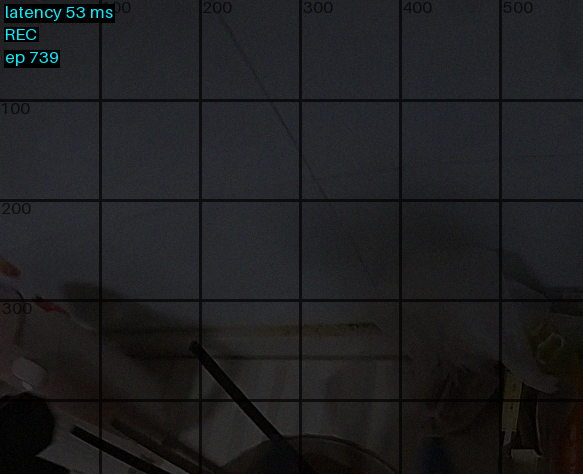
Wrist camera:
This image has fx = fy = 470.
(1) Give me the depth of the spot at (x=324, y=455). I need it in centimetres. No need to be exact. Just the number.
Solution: 22
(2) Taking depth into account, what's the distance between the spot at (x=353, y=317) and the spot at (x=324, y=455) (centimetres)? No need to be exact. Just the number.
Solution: 21
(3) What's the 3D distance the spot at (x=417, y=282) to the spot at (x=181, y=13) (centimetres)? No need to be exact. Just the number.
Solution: 22
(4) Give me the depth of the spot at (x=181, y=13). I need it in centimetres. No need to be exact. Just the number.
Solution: 21
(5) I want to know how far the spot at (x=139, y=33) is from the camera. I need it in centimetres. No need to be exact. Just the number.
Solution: 22
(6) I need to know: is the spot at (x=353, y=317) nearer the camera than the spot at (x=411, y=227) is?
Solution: no
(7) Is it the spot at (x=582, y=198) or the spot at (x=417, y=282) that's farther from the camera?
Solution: spot at (x=417, y=282)
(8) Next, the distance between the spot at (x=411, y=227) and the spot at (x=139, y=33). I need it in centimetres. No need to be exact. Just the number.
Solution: 20
